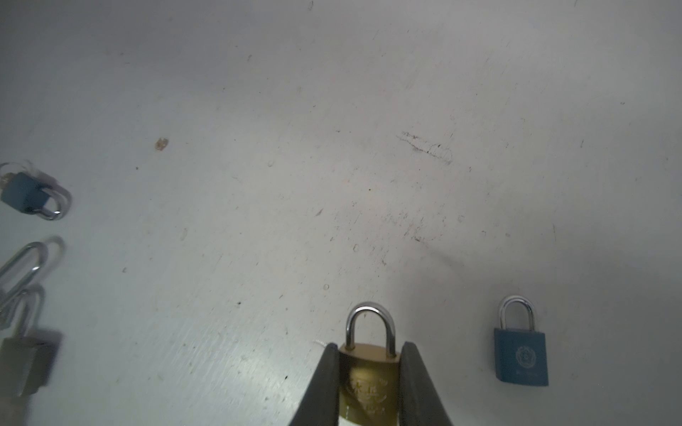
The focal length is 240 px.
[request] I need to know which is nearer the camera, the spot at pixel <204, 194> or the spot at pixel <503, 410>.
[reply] the spot at pixel <503, 410>
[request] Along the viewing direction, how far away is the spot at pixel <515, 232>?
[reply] 14.7 cm
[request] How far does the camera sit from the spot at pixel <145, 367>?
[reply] 15.8 cm
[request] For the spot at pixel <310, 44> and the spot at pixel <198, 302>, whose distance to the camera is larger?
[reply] the spot at pixel <310, 44>
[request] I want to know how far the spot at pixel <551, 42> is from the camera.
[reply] 17.1 cm
